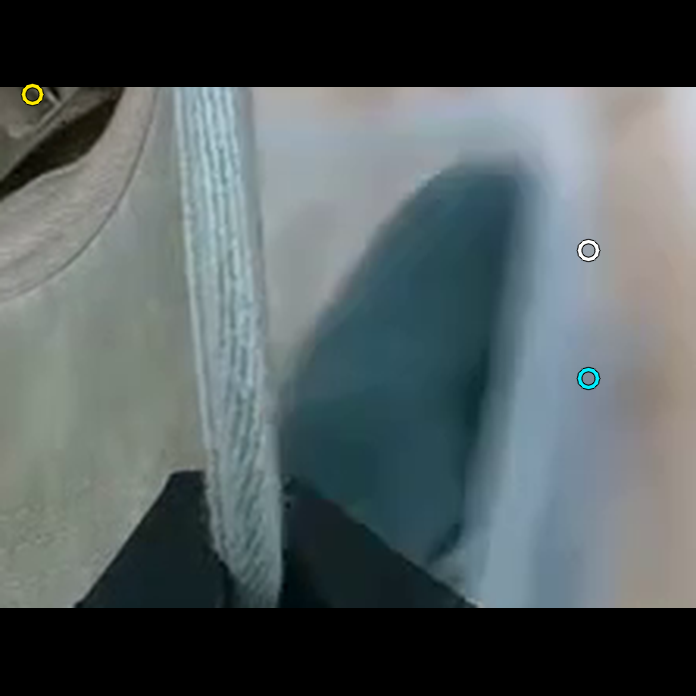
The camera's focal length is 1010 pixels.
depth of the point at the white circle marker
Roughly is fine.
19 in.
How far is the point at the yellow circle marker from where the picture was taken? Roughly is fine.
7 in.
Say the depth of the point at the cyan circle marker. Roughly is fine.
18 in.
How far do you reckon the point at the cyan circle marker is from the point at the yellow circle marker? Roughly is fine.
13 in.
